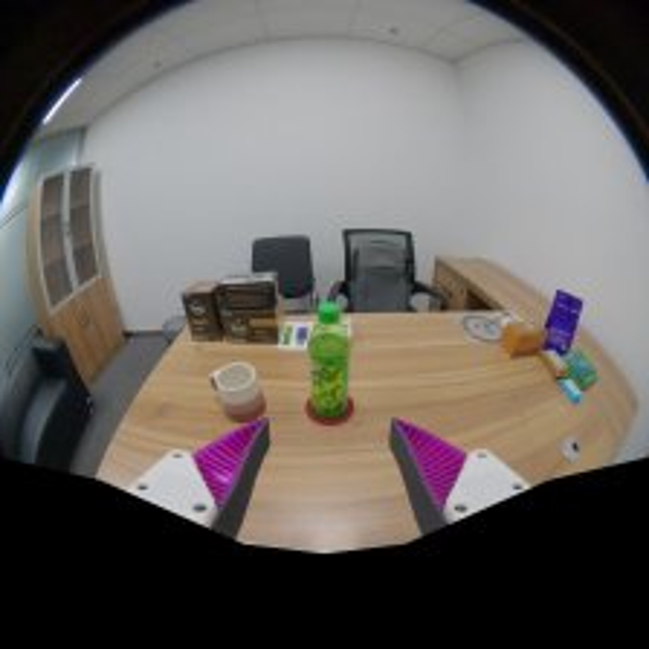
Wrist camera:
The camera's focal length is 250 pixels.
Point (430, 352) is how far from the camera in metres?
0.58

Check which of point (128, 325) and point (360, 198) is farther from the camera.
point (128, 325)

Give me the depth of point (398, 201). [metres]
1.56

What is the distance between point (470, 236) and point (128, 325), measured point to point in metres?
3.14

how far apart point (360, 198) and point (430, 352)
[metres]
1.33

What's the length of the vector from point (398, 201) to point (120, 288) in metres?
2.50

